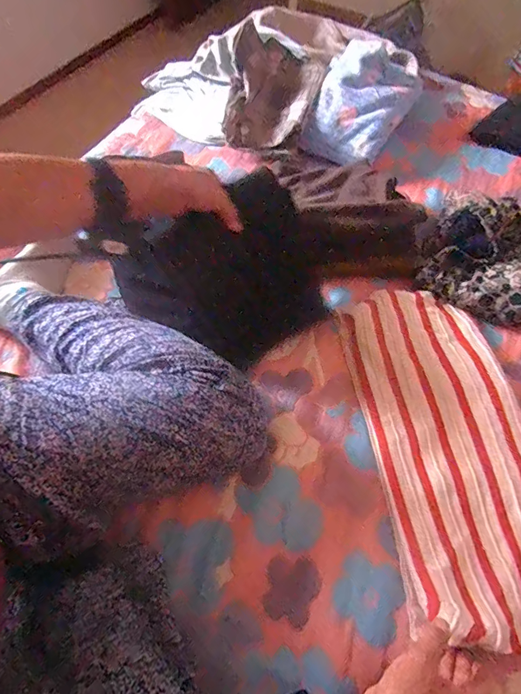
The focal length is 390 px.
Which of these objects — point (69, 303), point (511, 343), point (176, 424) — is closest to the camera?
point (176, 424)

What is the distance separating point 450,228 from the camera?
680mm

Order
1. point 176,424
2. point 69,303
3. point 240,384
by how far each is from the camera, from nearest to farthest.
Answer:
point 176,424, point 240,384, point 69,303

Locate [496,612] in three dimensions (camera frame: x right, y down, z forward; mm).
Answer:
(259, 291, 431)

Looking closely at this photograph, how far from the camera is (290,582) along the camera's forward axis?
46.8cm

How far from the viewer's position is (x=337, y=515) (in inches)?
19.95

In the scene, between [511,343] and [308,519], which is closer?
[308,519]

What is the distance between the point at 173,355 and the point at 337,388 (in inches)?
10.04

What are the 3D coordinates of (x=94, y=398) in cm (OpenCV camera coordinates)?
(-17.9, 5.6, 42.4)

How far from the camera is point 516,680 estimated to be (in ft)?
1.453

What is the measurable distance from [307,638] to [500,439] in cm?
34.7

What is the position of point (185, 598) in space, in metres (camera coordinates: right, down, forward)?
(-0.086, 0.290, 0.453)

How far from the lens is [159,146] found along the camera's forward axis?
842 mm

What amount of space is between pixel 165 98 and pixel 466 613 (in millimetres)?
1081

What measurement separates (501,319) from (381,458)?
1.014 ft

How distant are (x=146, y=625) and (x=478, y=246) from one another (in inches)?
27.66

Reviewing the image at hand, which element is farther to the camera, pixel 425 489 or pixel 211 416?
pixel 425 489

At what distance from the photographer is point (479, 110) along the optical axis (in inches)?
35.29

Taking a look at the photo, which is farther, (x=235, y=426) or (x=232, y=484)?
(x=232, y=484)

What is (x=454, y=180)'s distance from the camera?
0.810m

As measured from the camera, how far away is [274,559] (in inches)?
18.94

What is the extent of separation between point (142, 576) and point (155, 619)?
0.046 meters

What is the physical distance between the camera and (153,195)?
1.463ft
